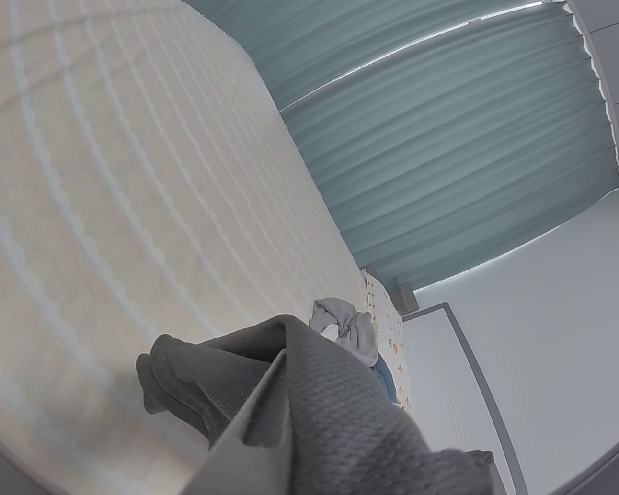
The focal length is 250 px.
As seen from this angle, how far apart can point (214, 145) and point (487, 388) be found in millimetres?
1453

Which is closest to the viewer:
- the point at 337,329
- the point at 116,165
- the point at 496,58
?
the point at 116,165

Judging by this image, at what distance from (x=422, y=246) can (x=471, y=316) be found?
628 millimetres

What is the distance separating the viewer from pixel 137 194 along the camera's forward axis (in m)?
0.30

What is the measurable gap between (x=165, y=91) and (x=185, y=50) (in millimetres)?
266

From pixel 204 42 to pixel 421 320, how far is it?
6.169 feet

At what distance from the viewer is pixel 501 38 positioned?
105.9cm

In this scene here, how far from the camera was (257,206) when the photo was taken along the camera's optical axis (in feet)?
2.06

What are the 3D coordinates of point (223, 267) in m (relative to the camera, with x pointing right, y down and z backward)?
(-0.150, 0.037, -0.425)

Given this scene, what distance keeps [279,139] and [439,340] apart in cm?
142.4

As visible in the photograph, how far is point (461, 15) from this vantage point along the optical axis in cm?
106.2

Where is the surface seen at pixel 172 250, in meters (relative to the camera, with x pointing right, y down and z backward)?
(-0.197, 0.007, -0.331)

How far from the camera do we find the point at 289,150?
1160 millimetres

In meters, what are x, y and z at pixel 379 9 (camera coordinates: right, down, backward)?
(0.467, -1.550, -1.158)

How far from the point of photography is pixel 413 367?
1.28 meters

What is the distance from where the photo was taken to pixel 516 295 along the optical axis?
1292mm

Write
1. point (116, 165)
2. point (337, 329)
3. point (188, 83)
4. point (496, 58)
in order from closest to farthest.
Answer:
1. point (116, 165)
2. point (188, 83)
3. point (337, 329)
4. point (496, 58)

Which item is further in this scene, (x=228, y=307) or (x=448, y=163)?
(x=448, y=163)

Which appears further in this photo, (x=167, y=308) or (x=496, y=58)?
(x=496, y=58)

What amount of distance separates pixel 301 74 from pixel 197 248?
1574mm

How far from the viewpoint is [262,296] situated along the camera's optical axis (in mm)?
503

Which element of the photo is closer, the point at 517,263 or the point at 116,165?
the point at 116,165

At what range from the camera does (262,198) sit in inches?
26.54
